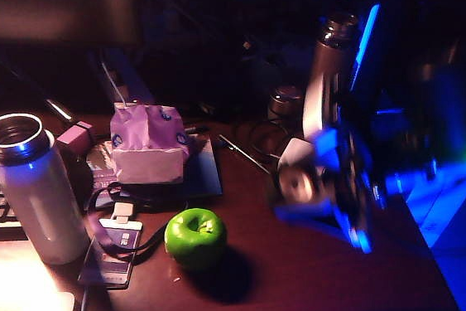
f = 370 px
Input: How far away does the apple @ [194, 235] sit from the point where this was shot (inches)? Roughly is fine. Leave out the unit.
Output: 18
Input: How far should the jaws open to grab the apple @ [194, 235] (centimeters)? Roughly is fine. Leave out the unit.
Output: 8
